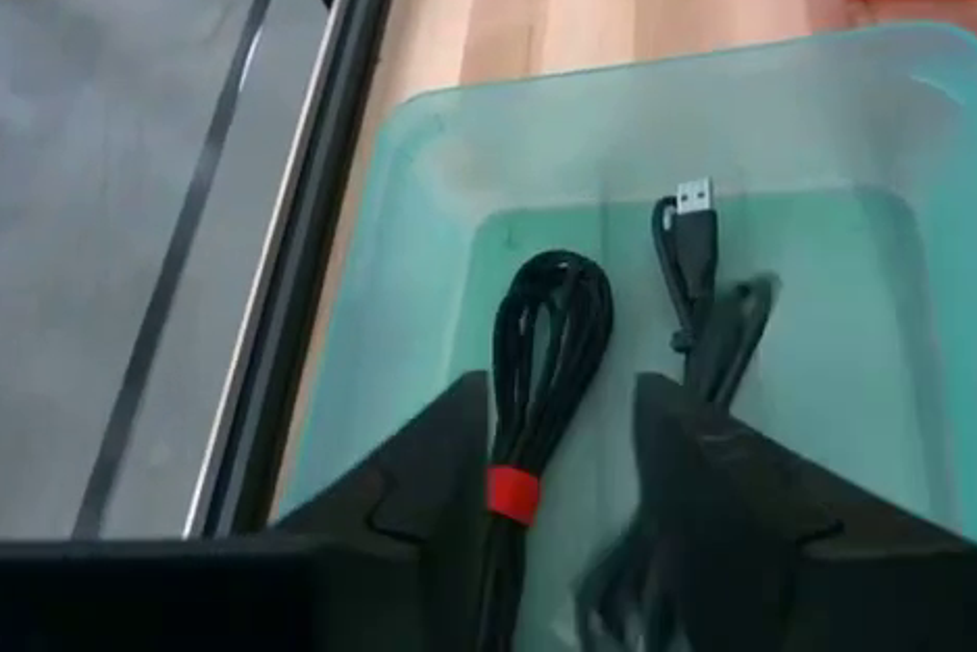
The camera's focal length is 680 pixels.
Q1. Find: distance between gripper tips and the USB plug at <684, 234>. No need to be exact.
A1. Distance is 16 cm.

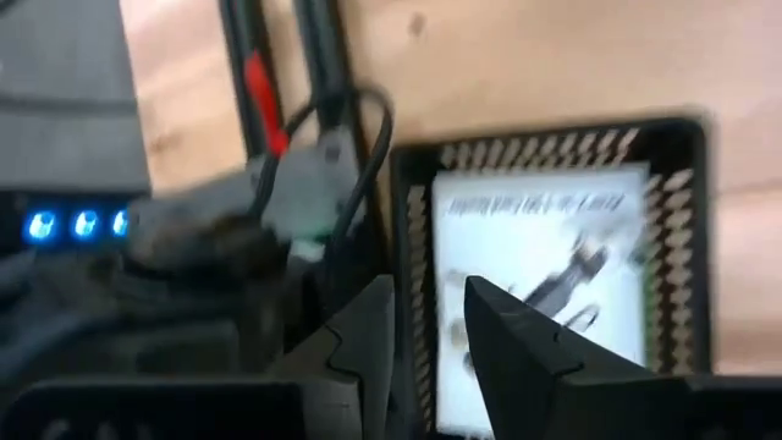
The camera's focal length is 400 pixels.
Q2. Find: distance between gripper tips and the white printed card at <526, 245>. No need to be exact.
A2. Distance is 11 cm.

